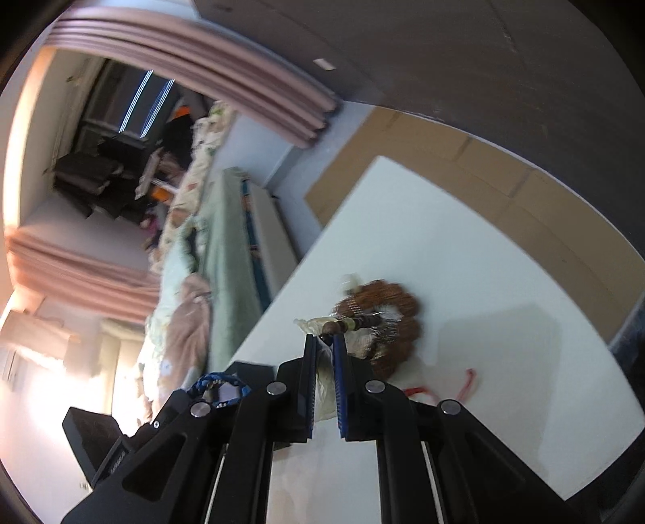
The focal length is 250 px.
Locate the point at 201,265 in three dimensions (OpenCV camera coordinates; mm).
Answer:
(-445, -38, 842)

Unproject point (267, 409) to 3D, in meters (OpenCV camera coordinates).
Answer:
(-0.017, 0.041, 0.068)

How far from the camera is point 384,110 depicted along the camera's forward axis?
3.320ft

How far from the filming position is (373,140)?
101.3 centimetres

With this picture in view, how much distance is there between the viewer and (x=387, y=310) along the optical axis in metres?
0.19

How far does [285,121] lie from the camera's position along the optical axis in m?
1.28

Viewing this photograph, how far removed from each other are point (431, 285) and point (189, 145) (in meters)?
2.02

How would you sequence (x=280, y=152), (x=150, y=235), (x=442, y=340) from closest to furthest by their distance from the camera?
1. (x=442, y=340)
2. (x=280, y=152)
3. (x=150, y=235)

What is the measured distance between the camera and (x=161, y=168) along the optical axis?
187.0 cm

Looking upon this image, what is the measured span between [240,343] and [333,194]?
855 mm

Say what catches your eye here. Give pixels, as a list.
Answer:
- clear plastic bag (322,387)
- red cord bracelet (469,384)
- brown bead bracelet (397,300)

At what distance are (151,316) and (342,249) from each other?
1.53 metres

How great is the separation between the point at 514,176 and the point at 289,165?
1.46m

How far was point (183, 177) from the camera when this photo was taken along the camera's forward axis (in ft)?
5.69

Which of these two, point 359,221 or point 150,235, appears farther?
point 150,235

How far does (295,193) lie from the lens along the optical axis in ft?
4.80

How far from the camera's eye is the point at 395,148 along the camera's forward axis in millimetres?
885

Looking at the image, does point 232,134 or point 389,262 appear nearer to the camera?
point 389,262
